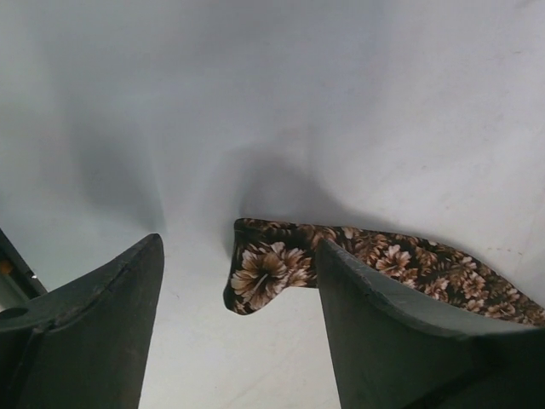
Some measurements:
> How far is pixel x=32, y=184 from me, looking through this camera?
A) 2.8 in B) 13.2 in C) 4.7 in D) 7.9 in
C)
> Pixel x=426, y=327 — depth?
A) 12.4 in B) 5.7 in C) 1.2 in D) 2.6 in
D)
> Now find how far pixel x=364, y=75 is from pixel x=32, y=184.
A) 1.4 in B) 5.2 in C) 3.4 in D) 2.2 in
B)
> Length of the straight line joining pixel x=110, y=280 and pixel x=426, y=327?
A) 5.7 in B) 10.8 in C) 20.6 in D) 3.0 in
D)
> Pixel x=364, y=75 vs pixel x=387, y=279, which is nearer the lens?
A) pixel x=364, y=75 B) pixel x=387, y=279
B)
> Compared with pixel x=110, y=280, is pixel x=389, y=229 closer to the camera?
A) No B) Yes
A)
